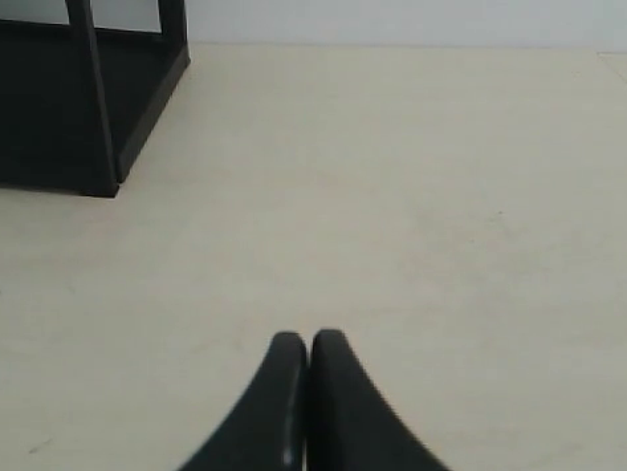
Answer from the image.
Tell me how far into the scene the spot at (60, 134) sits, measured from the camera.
roughly 49.4 centimeters

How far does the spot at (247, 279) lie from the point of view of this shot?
roughly 39.6 centimeters

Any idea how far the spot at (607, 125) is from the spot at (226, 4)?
roughly 38.2 centimeters

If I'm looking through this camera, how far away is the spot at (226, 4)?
roughly 65.2 centimeters

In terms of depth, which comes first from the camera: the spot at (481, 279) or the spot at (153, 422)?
the spot at (153, 422)

